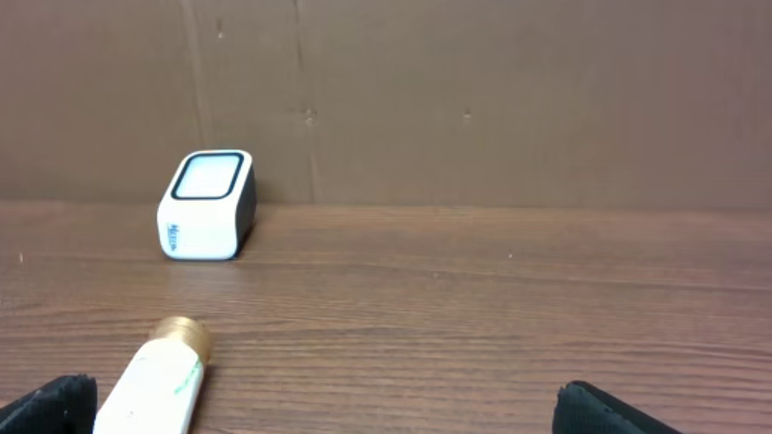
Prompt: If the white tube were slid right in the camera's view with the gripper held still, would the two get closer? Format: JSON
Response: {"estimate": "yes"}

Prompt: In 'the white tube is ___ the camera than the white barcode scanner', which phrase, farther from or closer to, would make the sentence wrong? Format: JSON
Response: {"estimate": "farther from"}

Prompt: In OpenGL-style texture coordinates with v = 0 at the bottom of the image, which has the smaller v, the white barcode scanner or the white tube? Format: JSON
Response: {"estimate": "the white tube"}

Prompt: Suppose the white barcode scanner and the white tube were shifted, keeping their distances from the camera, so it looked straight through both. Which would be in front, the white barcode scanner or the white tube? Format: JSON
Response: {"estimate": "the white tube"}

